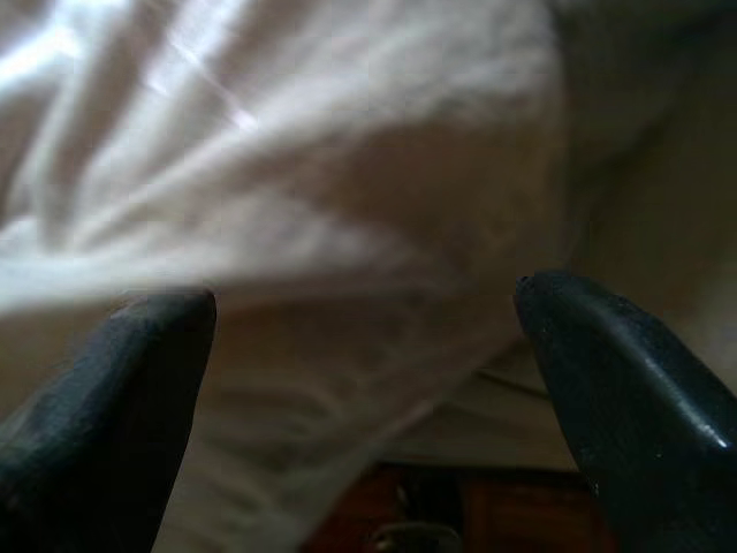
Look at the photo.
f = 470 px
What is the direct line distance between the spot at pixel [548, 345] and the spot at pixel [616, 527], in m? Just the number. 0.031
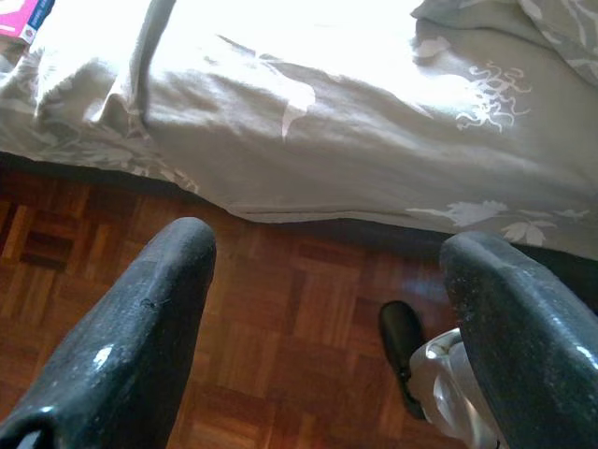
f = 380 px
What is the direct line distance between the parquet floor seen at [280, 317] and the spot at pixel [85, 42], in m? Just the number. 0.540
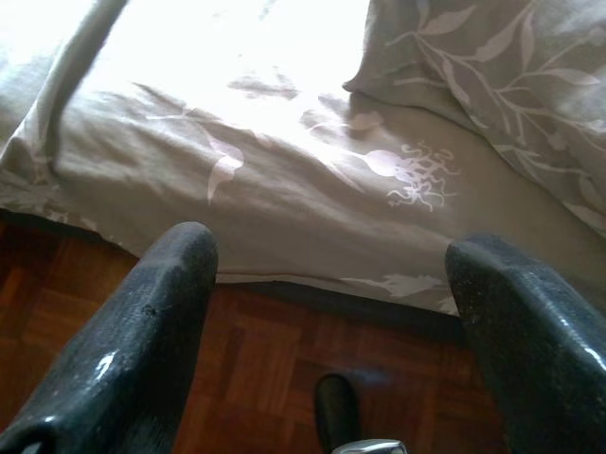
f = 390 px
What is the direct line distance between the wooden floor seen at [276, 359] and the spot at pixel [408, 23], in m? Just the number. 0.577
